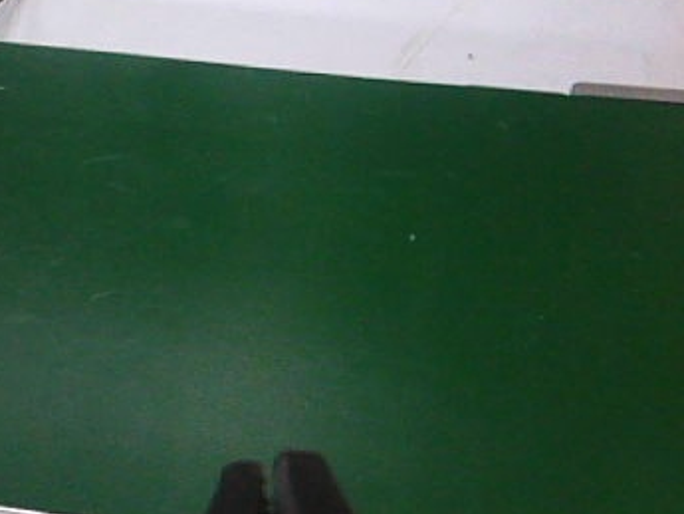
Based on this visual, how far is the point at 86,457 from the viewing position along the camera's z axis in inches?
10.50

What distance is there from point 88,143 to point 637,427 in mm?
183

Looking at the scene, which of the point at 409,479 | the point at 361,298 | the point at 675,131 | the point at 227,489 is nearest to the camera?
the point at 227,489

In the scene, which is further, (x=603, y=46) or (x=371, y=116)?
(x=603, y=46)

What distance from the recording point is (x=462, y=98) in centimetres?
31.1

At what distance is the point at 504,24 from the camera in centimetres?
40.6

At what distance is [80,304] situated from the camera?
28.4 cm

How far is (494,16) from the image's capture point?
407 millimetres

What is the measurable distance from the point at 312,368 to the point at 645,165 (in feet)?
0.39

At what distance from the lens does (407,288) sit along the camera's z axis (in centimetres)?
28.7

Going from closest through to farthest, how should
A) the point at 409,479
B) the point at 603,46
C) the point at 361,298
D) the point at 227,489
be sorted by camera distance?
the point at 227,489 < the point at 409,479 < the point at 361,298 < the point at 603,46

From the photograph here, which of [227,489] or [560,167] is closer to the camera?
[227,489]

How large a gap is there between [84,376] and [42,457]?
0.083 feet

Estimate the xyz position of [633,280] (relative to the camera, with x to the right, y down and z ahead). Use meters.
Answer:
(0.083, 0.007, 0.289)

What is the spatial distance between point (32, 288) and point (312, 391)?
8.9 cm

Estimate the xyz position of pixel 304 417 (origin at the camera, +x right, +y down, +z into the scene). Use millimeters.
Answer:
(-11, 45, 272)

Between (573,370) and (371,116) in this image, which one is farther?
(371,116)

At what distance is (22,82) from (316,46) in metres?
0.13

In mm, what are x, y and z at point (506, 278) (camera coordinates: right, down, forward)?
(48, 6, 289)

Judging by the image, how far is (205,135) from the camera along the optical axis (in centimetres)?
30.6

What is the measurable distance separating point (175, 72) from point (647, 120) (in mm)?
148

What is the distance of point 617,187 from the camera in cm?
30.1

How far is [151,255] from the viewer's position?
0.954 feet
